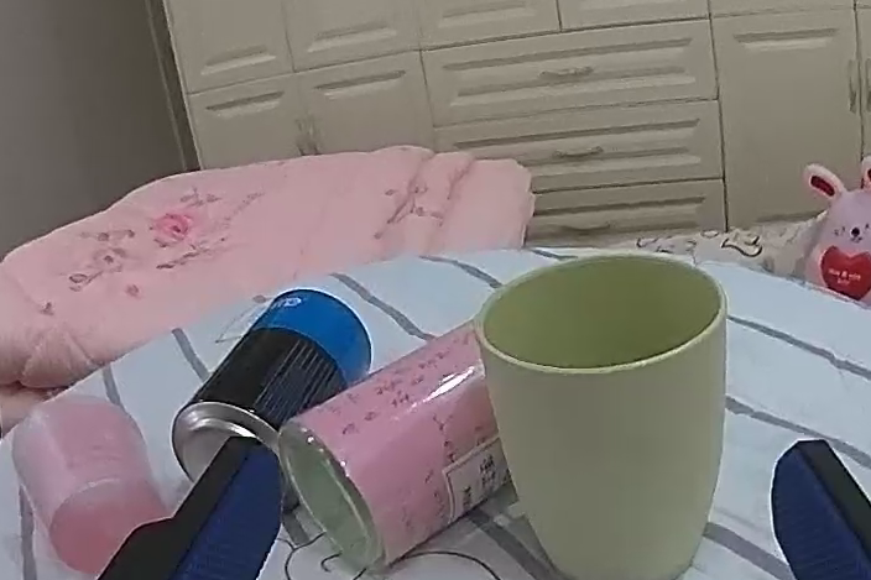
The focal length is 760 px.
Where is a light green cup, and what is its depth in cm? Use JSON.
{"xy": [582, 461], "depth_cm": 21.5}
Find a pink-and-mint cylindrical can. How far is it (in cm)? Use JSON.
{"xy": [389, 461], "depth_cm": 25.5}
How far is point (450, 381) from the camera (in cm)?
28.4
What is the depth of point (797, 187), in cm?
199.8
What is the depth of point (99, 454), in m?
0.28
